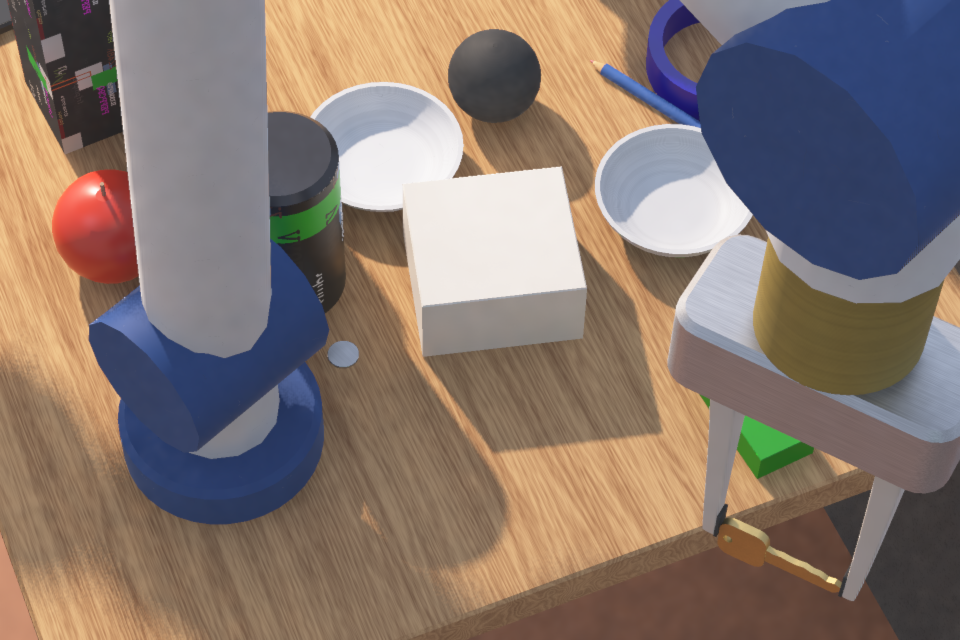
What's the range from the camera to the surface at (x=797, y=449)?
Close to 1.35 m.
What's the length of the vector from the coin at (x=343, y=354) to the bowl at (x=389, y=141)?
Looks like 0.16 m.
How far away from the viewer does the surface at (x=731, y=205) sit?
Somewhere near 1.45 m.
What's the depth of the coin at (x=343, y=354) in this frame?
Looks like 1.40 m.
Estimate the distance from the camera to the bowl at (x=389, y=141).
Somewhere near 1.48 m.
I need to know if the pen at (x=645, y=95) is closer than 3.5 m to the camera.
Yes
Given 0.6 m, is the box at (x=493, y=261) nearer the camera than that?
No
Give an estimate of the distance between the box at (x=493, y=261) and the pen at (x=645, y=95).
Best guess: 0.19 m.
